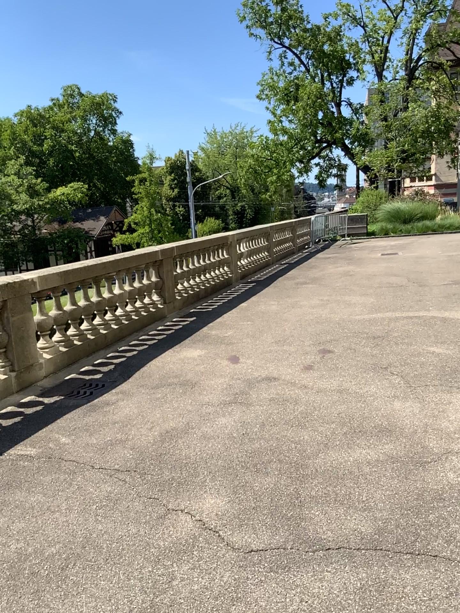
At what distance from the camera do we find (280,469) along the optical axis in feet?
9.82

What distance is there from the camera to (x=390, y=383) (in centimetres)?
407

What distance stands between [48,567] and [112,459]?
0.98m

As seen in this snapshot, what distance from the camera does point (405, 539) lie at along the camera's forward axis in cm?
231

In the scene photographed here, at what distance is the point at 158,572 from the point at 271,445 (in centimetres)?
124

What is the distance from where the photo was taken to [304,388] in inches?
167

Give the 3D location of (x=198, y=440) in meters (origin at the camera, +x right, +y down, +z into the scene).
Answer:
(-0.20, 0.96, 3.47)

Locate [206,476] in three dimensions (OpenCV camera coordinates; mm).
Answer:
(-134, 1035, 2986)

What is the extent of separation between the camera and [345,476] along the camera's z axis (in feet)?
9.34

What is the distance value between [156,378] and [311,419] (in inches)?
74.5

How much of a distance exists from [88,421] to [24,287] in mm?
1679

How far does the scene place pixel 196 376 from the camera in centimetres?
493

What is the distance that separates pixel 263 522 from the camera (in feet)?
8.27

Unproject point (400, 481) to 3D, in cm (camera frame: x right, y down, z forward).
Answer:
(92, 98, 275)

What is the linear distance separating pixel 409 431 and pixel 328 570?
53.7 inches

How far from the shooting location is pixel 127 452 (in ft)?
11.1

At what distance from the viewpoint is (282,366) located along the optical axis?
4.87 metres

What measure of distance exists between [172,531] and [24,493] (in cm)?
103
